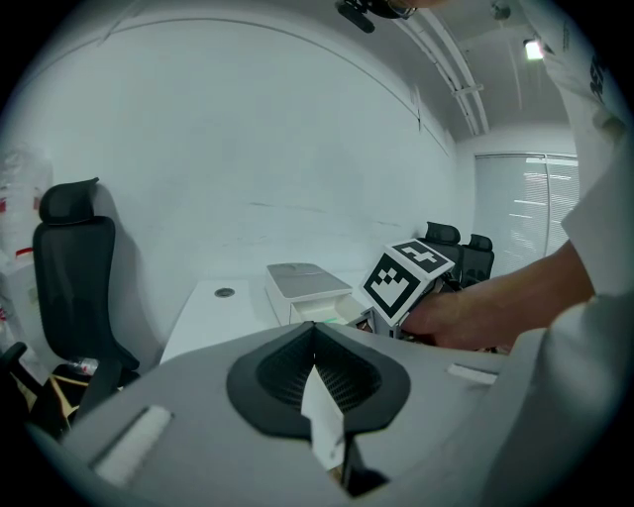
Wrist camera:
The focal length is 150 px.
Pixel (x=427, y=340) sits 13.5 centimeters from the camera.
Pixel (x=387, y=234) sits 97.3 centimeters from the camera.
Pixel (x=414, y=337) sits 14.3 centimeters from the camera.
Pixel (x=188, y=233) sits 45.7 centimeters from the camera.
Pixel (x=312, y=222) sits 69.2 centimeters from the camera.
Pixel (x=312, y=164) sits 63.6 centimeters from the camera.
